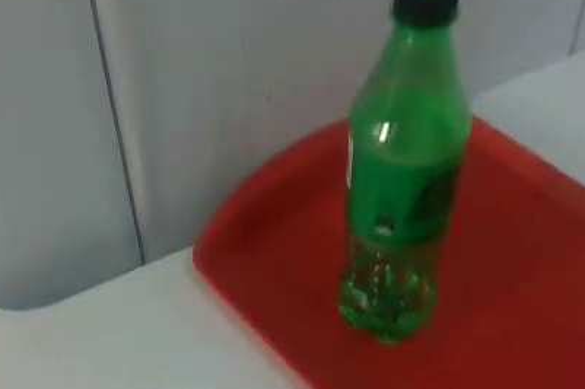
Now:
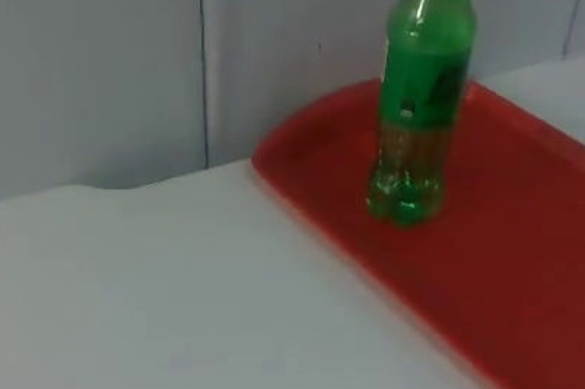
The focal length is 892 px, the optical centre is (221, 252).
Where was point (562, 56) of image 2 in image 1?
[571, 54]
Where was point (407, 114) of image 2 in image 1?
[385, 231]
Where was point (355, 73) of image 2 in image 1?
[315, 120]
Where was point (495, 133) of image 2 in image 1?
[495, 183]
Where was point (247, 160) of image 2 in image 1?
[188, 253]
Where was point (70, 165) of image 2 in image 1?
out of view
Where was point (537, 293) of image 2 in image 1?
out of view
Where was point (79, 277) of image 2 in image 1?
out of view
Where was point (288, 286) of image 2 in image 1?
out of view
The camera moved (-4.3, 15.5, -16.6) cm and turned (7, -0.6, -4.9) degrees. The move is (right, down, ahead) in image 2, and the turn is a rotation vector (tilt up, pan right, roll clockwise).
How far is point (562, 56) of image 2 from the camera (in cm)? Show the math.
Match in image 1: (571, 54)
Lens distortion: small
With the camera's turn undone = (571, 54) rotated by (-7, 0.6, 4.9) degrees = (587, 196)
Disparity in y = 196 - 56 = 140 px
Pixels from centre = 196 - 252 = -56 px
Depth = (focal length * move down - pixels from centre * move ahead) / disparity = (892 * 15.5 - (-56) * (-16.6)) / 140 = (13826 - 929.6) / 140 = 12896.4 / 140 = 92.1 cm
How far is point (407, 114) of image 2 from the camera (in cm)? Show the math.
Match in image 1: (385, 231)
Lens distortion: small
With the camera's turn undone = (385, 231) rotated by (-7, 0.6, 4.9) degrees = (392, 355)
Disparity in y = 355 - 114 = 241 px
Pixels from centre = 355 - 252 = 103 px
Depth = (focal length * move down - pixels from centre * move ahead) / disparity = (892 * 15.5 - 103 * (-16.6)) / 241 = (13826 - (-1709.8)) / 241 = 15535.8 / 241 = 64.5 cm
